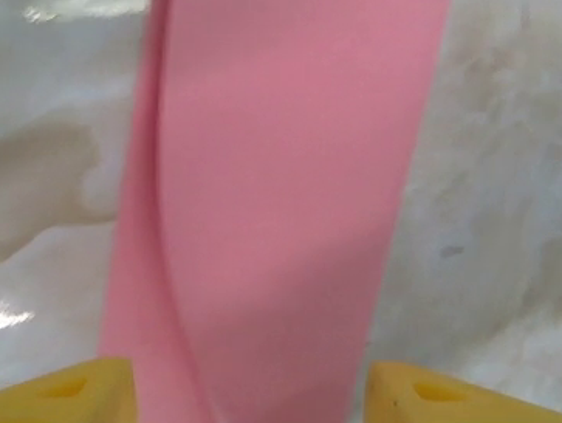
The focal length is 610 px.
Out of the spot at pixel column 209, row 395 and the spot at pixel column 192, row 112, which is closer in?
The spot at pixel column 192, row 112
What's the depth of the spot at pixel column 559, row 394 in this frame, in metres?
0.35 meters
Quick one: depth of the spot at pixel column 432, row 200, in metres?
0.21 meters
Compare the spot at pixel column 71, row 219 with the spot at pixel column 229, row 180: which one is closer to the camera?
The spot at pixel column 71, row 219
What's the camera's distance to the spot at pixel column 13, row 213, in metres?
0.12 meters
